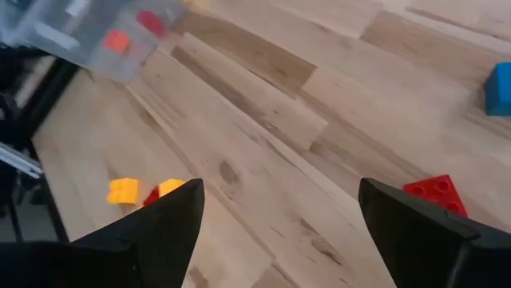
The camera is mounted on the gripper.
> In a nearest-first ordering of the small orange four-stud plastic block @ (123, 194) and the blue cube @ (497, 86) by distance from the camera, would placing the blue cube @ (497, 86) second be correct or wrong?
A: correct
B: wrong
B
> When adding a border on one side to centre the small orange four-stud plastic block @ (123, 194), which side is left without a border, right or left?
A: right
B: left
A
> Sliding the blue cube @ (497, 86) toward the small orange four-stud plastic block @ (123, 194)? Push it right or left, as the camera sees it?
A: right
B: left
B
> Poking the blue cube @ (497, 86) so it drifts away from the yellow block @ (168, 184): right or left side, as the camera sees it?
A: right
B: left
B
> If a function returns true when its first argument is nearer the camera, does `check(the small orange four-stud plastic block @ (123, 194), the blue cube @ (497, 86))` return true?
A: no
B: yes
A
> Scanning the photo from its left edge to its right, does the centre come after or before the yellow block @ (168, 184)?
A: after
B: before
A
